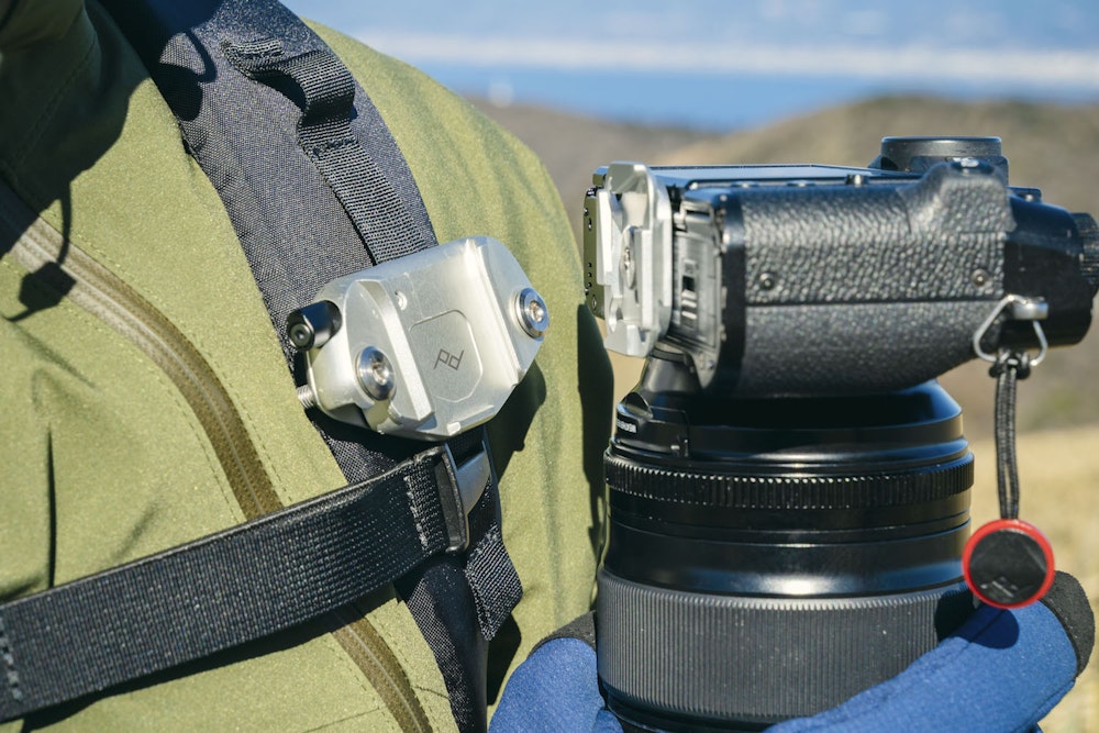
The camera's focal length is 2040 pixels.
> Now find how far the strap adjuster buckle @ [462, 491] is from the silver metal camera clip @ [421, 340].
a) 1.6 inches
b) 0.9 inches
a)
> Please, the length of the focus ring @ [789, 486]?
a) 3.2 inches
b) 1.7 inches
a)
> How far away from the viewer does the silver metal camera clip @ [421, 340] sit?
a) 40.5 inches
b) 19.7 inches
b)
